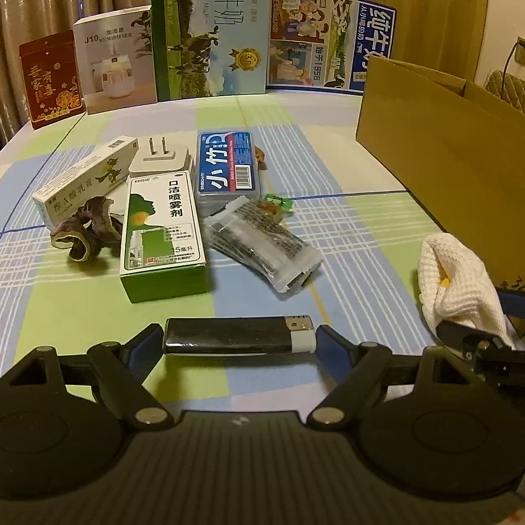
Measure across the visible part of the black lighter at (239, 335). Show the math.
Physical span ≈ 2.0 cm
Edge pixels: (239, 317), (239, 356)
Apparent span = 356 - 317 = 39 px
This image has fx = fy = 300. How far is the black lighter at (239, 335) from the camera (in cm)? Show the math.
Depth = focal length * physical span / apparent span = 300 * 2.0 / 39 = 15.4 cm
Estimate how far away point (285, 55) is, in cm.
48.4
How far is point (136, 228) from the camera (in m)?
0.203
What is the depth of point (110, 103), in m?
0.448
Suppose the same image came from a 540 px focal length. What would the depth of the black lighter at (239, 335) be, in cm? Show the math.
Depth = focal length * physical span / apparent span = 540 * 2.0 / 39 = 27.7 cm
